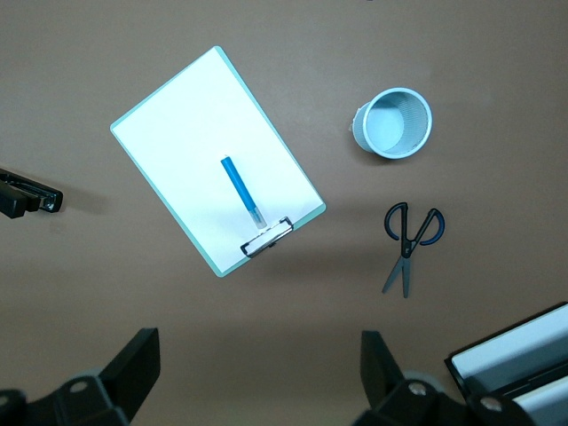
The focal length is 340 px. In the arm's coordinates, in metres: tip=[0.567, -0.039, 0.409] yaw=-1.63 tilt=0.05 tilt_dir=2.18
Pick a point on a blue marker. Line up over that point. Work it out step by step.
Blue marker: at (227, 163)
Where the gripper would land: (287, 213)
Offset right in the image ≈ -0.094 m
Offset up in the image ≈ 0.083 m
Image right, in the arm's axes = (cos(yaw), sin(yaw)) = (cos(-1.63), sin(-1.63)) = (-0.059, -0.998)
Image up, in the arm's axes = (-sin(yaw), cos(yaw)) = (0.998, -0.059)
Move = offset right × image right + offset up × image up = -0.094 × (-0.059, -0.998) + 0.083 × (0.998, -0.059) = (0.088, 0.089) m
Target = tip + move = (0.567, -0.039) + (0.088, 0.089) = (0.655, 0.050) m
Distance to move = √(0.088² + 0.089²) = 0.125 m
Lined up already (within 0.02 m)? 0.125 ≥ 0.02, so no
